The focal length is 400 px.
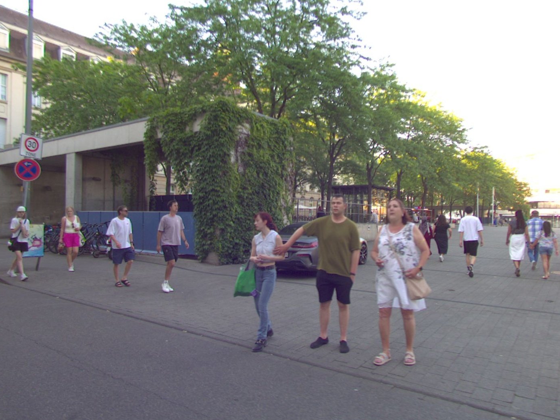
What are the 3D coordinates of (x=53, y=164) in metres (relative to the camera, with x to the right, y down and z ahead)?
(-13.72, -2.68, 24.48)

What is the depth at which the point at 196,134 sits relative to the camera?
1359cm

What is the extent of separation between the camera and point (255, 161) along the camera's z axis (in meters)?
13.8

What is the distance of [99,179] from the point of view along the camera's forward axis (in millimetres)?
19650

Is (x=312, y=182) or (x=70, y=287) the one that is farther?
(x=312, y=182)

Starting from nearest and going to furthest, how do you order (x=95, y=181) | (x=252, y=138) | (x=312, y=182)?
1. (x=252, y=138)
2. (x=95, y=181)
3. (x=312, y=182)

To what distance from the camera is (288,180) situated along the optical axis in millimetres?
15563

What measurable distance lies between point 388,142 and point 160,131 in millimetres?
12967

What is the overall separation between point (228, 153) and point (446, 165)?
1341 inches

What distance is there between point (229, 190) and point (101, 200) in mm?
9909

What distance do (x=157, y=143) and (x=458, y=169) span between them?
109ft

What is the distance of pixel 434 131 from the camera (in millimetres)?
37157

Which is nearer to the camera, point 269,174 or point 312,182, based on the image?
point 269,174

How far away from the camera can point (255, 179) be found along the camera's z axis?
13.9m

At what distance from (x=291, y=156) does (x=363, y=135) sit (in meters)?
4.38

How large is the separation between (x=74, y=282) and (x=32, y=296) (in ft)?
4.63

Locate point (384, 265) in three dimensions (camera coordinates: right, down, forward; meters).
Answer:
(1.15, 0.59, 4.41)

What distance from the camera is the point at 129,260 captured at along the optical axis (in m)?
9.18

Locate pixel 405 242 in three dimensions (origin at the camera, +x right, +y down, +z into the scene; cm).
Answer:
(133, 33, 423)

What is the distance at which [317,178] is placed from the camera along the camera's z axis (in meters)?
45.2

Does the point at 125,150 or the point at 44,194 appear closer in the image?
the point at 125,150

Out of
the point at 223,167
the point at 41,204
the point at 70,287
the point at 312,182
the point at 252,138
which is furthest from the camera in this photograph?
the point at 312,182

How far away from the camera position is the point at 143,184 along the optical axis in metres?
21.0
